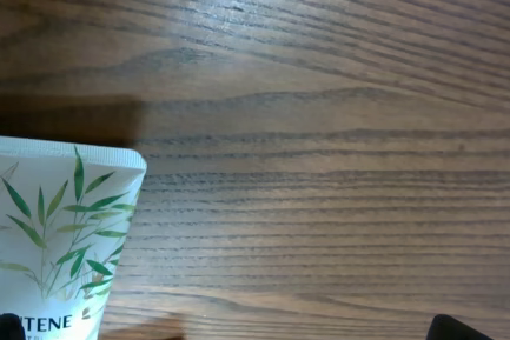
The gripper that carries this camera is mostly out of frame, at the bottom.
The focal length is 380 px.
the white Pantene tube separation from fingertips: 9 cm
